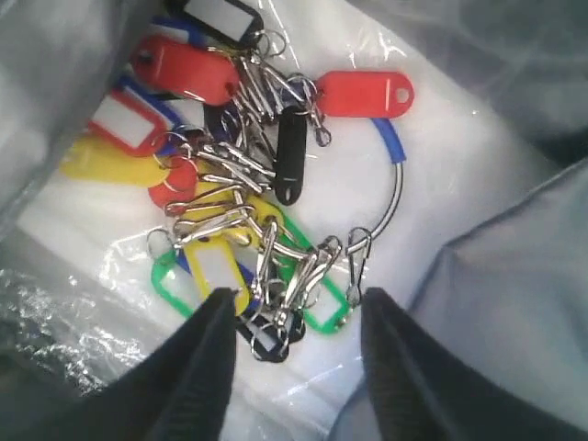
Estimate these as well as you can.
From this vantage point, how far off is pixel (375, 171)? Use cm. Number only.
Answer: 22.4
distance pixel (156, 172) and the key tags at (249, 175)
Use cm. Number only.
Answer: 4.3
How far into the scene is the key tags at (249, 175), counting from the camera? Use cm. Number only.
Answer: 21.7
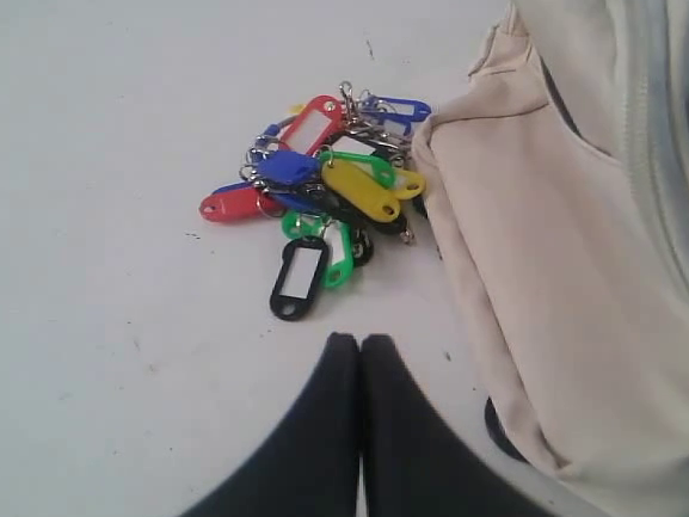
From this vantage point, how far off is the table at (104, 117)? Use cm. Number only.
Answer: 37.3
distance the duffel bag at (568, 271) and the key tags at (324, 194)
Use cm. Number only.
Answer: 12.0
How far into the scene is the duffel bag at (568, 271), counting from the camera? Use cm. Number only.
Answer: 25.3
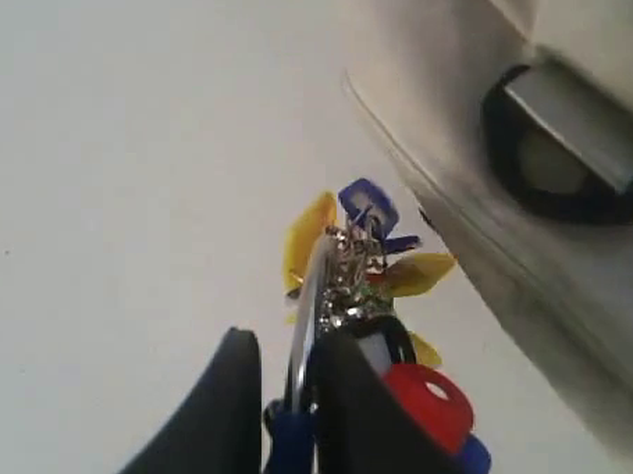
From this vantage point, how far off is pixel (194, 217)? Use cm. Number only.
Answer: 34.6
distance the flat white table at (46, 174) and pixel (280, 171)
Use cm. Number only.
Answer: 12.9
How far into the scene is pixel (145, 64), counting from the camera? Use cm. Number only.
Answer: 35.3
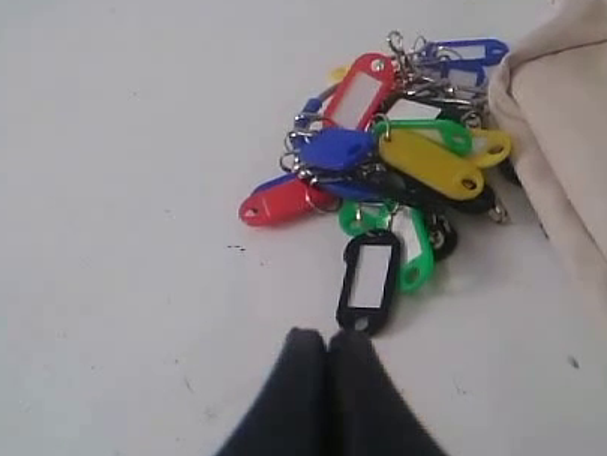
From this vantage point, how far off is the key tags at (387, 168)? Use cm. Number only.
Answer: 29.7
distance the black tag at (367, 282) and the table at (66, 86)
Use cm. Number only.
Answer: 25.1
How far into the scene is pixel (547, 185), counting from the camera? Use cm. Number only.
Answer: 28.3
